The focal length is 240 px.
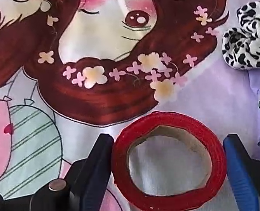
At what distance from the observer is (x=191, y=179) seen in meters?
0.134

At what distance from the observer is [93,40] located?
17.4 centimetres

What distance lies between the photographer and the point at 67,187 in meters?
0.084

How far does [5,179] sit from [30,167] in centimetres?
2.0

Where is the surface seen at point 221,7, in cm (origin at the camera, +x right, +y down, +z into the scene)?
(7.9, -8.6, 18.8)

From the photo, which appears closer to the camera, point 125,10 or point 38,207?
point 38,207

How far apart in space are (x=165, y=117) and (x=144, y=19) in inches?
3.75

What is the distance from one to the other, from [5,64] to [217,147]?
0.511 ft

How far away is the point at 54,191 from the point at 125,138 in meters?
0.048

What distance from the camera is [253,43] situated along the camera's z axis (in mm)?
129

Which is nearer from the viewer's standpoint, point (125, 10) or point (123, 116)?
point (123, 116)

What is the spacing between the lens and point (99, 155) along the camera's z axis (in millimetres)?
106

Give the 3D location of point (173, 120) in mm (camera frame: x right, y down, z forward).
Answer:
(22, 8, 120)

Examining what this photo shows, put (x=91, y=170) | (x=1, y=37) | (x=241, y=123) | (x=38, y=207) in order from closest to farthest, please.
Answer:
(x=38, y=207), (x=91, y=170), (x=241, y=123), (x=1, y=37)

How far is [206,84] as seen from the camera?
15.8 centimetres

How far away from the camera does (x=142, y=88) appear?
15.7 cm

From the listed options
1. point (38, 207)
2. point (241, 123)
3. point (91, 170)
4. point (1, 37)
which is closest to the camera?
point (38, 207)

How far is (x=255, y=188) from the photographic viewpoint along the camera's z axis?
75 mm

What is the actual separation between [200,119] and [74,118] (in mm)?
81

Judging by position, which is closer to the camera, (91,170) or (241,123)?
(91,170)

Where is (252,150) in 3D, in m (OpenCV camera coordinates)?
(0.077, 0.031, 0.137)

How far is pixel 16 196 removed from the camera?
0.131 meters

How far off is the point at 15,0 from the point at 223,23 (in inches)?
7.26
